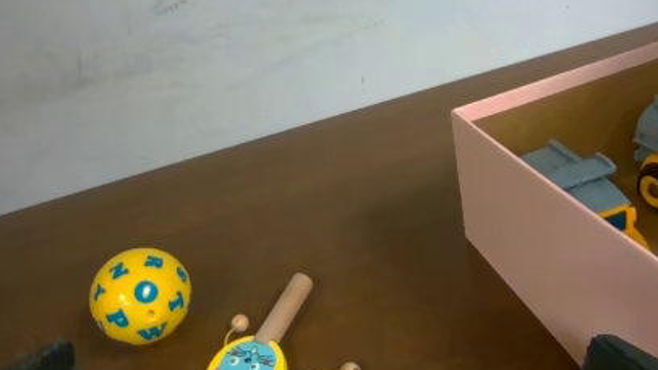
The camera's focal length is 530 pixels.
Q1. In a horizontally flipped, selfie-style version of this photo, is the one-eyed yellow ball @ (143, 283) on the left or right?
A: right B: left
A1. A

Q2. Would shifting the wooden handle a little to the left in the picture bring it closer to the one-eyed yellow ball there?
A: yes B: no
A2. A

